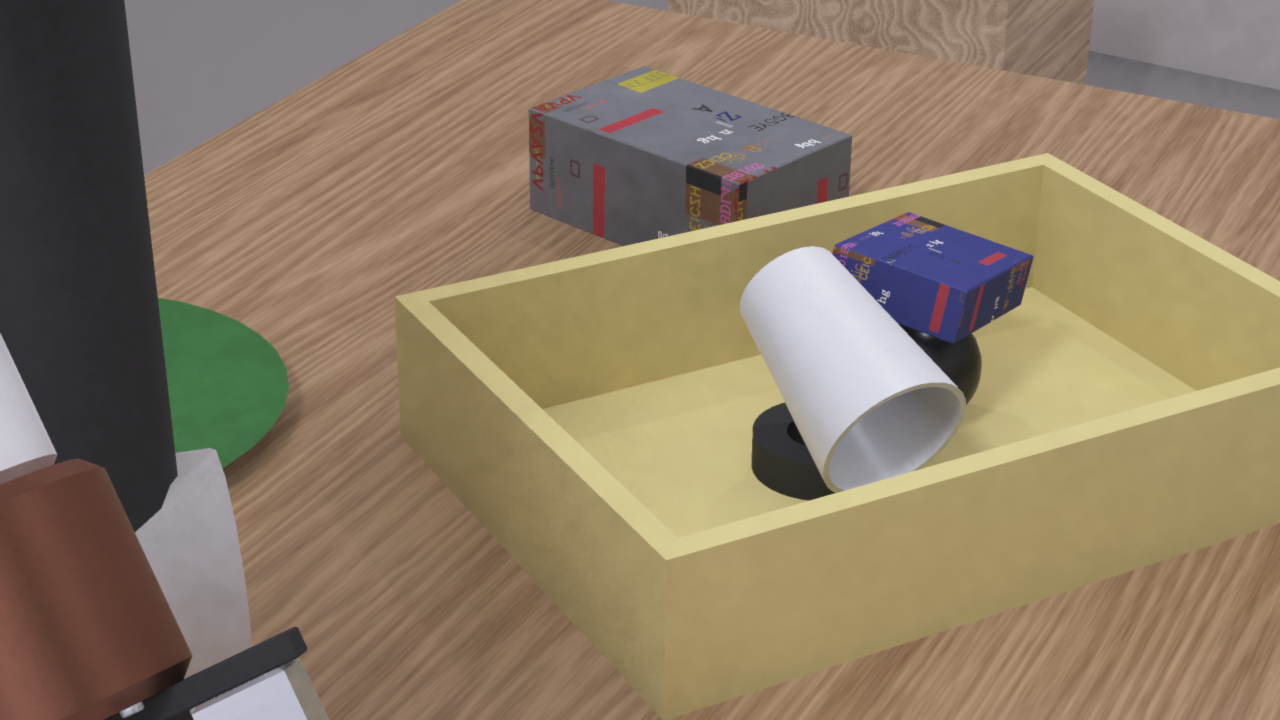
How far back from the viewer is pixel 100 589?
48.3cm

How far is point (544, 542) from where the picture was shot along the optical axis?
3.291 feet

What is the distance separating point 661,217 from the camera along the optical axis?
1.30m

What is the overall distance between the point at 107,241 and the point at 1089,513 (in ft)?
1.47

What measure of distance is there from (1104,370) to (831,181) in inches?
8.04

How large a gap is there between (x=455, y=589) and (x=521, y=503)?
0.05m

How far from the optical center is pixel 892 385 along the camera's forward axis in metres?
1.01

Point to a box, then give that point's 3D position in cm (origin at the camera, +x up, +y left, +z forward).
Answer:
[936,275], at (3.9, -13.7, 109.1)

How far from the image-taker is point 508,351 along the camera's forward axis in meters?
1.13

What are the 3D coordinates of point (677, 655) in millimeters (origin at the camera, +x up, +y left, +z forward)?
(-116, -15, 922)

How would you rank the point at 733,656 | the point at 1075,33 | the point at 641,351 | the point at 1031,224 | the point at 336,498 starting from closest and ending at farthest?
the point at 733,656, the point at 336,498, the point at 641,351, the point at 1031,224, the point at 1075,33

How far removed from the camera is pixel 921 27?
2695 mm

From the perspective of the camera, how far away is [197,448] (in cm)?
110.1

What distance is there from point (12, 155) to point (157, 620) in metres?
0.30

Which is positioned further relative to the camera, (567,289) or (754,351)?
(754,351)

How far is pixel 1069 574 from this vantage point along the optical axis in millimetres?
1015

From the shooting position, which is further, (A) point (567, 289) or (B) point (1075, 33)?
(B) point (1075, 33)

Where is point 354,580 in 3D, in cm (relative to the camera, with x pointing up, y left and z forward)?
(-9.6, 12.4, 102.2)
